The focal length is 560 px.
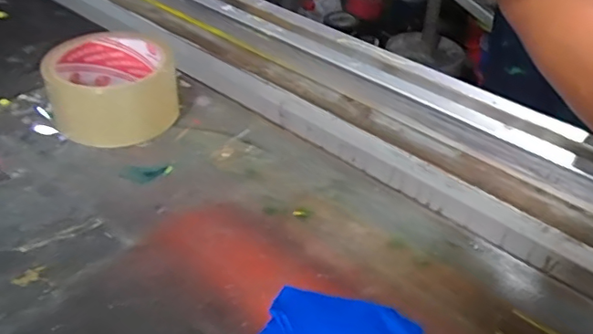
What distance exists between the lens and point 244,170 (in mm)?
410

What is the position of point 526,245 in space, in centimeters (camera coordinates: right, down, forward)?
(16.2, 5.5, 39.7)

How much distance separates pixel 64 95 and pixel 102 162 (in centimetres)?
5.7

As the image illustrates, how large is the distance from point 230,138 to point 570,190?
9.67 inches

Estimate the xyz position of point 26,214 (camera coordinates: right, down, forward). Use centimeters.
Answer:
(-17.1, 3.0, 35.8)

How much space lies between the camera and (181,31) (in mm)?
561

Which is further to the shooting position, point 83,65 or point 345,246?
point 83,65

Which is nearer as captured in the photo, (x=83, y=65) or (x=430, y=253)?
(x=430, y=253)

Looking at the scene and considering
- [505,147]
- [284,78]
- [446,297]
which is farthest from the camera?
[284,78]

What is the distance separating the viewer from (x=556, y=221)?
378 millimetres

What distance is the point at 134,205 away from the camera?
37.0 centimetres

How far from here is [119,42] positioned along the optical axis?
459 mm

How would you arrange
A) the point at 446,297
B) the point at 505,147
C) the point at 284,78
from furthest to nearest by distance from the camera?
the point at 284,78
the point at 505,147
the point at 446,297

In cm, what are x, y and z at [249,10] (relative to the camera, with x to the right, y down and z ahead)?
(-4.6, -15.2, 54.8)

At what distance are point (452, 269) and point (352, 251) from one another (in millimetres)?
62

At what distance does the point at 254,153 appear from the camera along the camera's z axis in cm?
42.3

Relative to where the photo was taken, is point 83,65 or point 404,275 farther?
point 83,65

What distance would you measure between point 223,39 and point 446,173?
25.4 centimetres

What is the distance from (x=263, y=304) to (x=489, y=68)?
1.075 meters

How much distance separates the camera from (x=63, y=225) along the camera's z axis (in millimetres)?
353

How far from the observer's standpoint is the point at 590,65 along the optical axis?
29.7 centimetres

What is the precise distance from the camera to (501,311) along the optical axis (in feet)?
1.062

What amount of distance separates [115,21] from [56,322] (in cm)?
42.0
